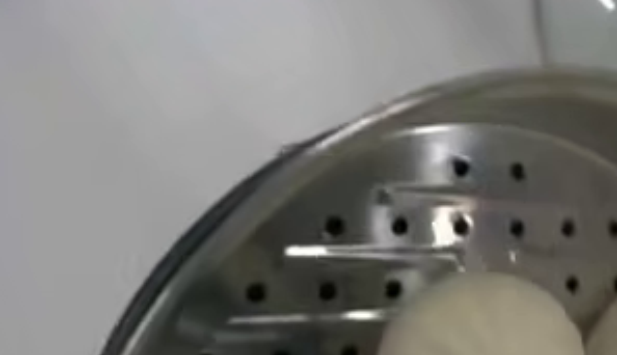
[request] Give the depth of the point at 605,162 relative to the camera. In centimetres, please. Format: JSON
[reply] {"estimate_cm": 27.5}
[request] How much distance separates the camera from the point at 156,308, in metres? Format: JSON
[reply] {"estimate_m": 0.169}
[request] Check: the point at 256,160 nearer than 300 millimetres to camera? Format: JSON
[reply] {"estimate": false}
